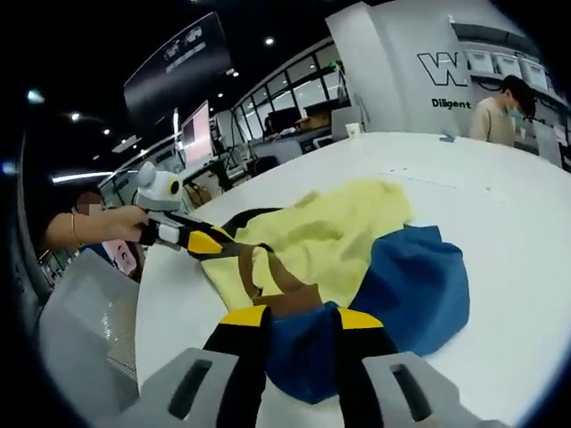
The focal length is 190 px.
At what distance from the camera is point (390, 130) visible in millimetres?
2040

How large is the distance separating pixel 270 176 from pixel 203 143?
329mm

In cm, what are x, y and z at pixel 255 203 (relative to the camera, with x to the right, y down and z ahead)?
(-9.7, -4.8, 45.3)

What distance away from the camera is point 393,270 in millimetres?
138

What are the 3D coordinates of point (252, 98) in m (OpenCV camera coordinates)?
(-1.276, -3.768, 4.694)

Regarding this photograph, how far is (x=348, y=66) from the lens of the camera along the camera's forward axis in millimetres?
1848

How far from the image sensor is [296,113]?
280.9 centimetres

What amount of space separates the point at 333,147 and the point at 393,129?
1.84m

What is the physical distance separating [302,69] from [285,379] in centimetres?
460.6

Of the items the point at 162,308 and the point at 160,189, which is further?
the point at 160,189

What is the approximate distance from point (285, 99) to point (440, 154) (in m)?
4.63

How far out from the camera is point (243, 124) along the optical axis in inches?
208.24

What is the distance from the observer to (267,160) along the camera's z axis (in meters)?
2.54

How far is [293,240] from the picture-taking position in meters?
0.27

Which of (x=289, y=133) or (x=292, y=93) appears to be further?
(x=292, y=93)

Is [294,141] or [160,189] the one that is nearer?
[160,189]

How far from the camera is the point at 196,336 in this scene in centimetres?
16.3
